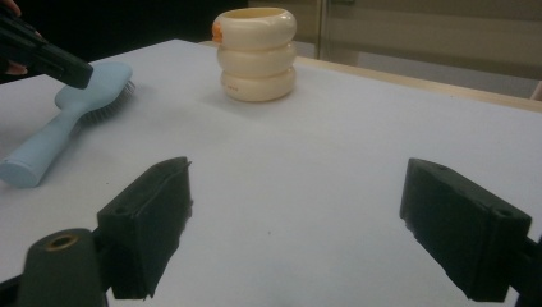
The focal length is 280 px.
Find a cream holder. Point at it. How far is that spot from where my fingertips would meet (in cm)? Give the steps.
Where the fingertips would meet: pixel (292, 169), depth ≈ 11.2 cm
Cream holder: pixel (256, 54), depth ≈ 32.6 cm
Ahead = object depth - fingertip depth = 32.6 - 11.2 = 21.4 cm
Right of the fingertips ≈ -2.6 cm
Down from the fingertips ≈ -12.3 cm
Distance = sqrt(ahead^2 + right^2 + down^2) = sqrt(21.4^2 + (-2.6)^2 + (-12.3)^2) = 24.8 cm
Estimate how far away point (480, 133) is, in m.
0.29
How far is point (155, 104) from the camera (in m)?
0.37
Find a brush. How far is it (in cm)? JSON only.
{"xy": [58, 134], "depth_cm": 27.4}
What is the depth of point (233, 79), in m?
0.35
